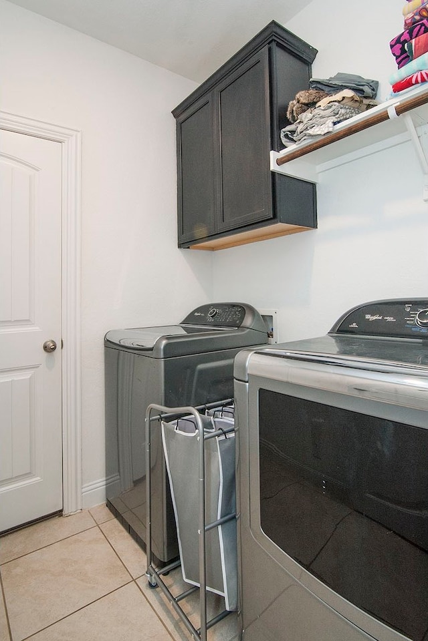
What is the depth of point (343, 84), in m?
1.396
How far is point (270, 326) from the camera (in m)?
1.972
